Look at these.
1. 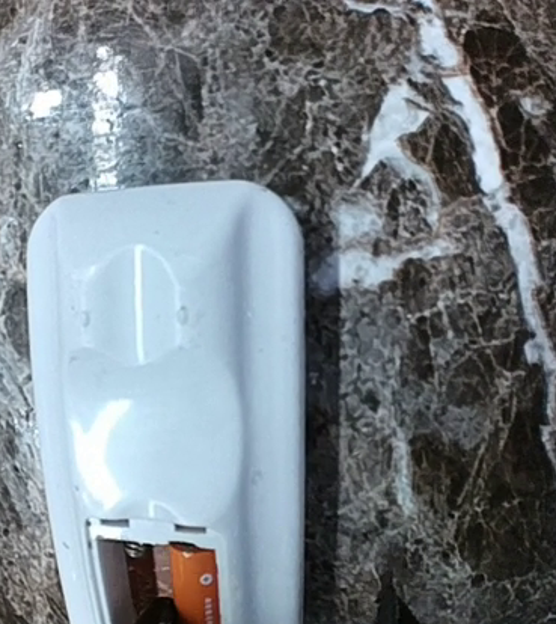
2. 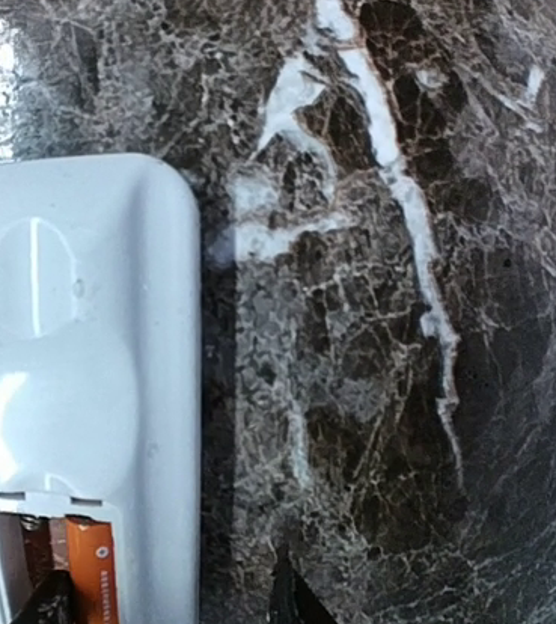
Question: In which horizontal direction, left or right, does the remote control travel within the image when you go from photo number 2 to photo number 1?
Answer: right

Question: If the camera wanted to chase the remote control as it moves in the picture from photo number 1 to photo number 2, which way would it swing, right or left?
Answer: left

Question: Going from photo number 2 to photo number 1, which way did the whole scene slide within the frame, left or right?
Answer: right

